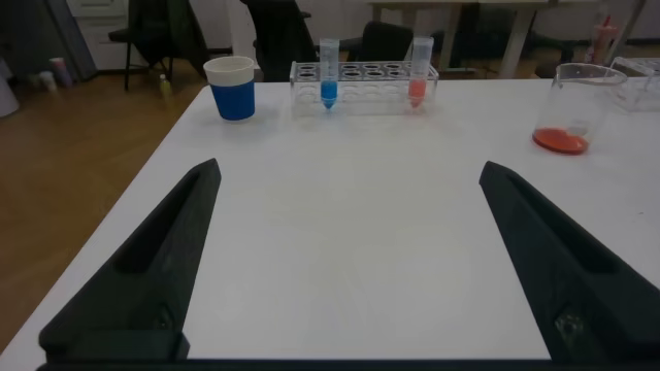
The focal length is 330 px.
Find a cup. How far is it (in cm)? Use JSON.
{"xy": [237, 98], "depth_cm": 52.5}
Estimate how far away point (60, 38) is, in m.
2.506
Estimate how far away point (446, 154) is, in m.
0.473
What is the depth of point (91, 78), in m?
2.759
